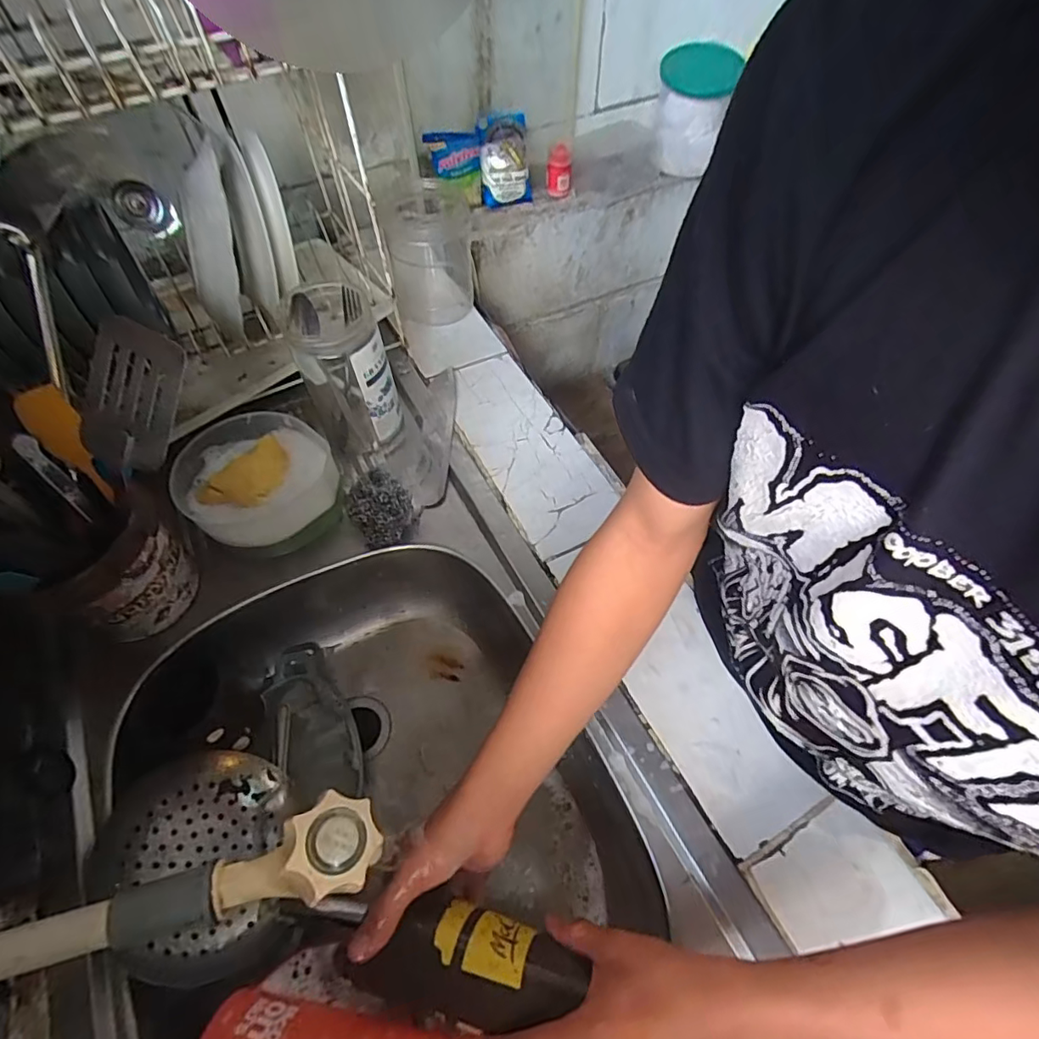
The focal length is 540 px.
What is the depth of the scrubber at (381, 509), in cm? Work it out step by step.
Endpoints: (360, 476), (402, 543)
Actual size ≈ 8.4 cm
Apparent size = √((402 - 360)² + (543 - 476)²) = 79 px
Distance = focal length · actual size / apparent size = 540 · 8.4 / 79 = 57.4 cm
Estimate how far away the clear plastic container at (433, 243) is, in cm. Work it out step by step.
Endpoints: (423, 178), (433, 326)
Actual size ≈ 20.1 cm
Apparent size = √((433 - 423)² + (326 - 178)²) = 148 px
Distance = focal length · actual size / apparent size = 540 · 20.1 / 148 = 73.3 cm
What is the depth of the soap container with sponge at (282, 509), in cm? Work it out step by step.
Endpoints: (168, 483), (341, 483)
Actual size ≈ 18.0 cm
Apparent size = 341 - 168 = 173 px
Distance = focal length · actual size / apparent size = 540 · 18.0 / 173 = 56.2 cm
